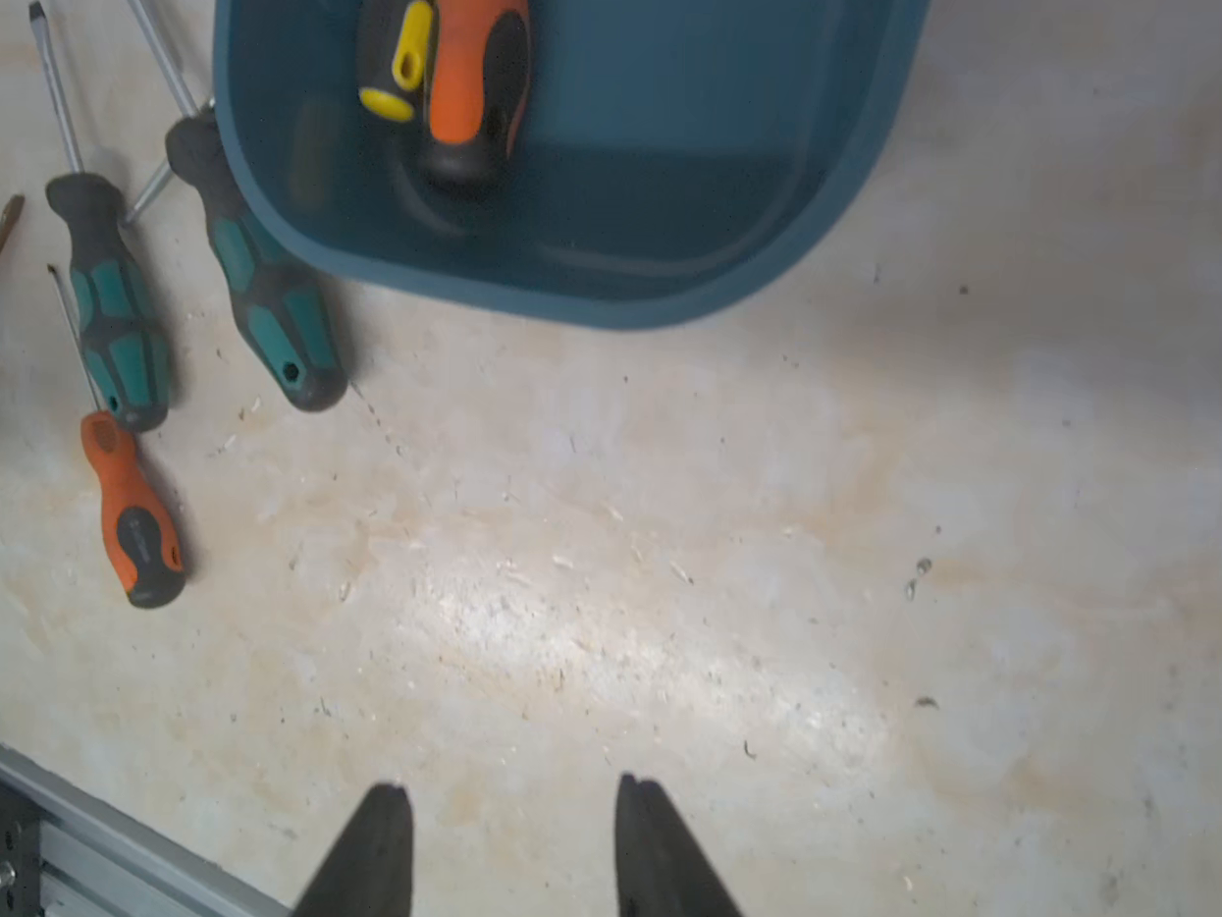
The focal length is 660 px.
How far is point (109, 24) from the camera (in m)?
0.28
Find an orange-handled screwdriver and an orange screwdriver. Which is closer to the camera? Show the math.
Orange-handled screwdriver: pixel (479, 88), depth ≈ 18.4 cm
Orange screwdriver: pixel (138, 525), depth ≈ 27.5 cm
Compare the depths: 18.4 < 27.5
Closer: orange-handled screwdriver
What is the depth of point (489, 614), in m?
0.24
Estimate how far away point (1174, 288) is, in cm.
15.4
